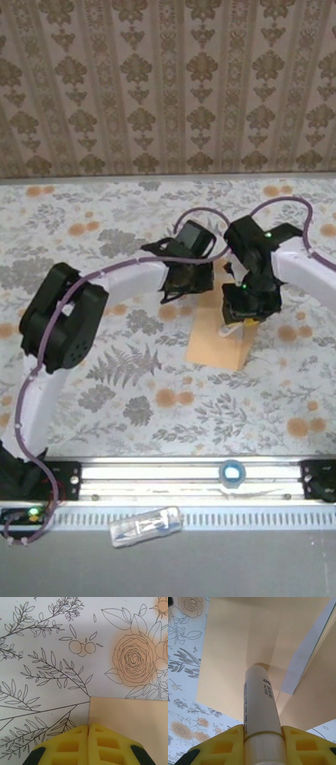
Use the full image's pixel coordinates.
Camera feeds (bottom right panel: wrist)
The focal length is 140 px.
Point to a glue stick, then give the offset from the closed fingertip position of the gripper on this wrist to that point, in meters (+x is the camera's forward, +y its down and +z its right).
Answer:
(256, 695), offset (0.007, -0.025, -0.005)

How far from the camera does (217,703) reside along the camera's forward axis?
187 mm

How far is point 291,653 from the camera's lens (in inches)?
4.98

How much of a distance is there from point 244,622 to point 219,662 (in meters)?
0.053

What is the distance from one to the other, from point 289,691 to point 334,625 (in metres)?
0.074

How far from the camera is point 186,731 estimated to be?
0.785ft

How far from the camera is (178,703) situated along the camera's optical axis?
21.1cm

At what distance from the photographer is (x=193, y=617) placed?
0.469 feet

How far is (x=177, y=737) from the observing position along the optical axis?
25.7cm

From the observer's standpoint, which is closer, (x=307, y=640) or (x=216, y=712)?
(x=307, y=640)

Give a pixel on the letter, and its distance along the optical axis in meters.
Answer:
(307, 649), 0.120 meters

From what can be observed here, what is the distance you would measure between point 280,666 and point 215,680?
0.083 metres

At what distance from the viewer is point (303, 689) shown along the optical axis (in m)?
0.139

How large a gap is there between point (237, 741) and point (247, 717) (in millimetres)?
20

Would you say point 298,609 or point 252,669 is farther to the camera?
point 252,669

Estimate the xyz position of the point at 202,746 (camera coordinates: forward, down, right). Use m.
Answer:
(0.068, 0.032, -0.024)

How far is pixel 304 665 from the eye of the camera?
0.418ft

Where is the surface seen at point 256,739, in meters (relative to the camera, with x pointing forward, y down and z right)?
(0.072, 0.031, 0.002)

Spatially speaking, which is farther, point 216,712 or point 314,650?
point 216,712
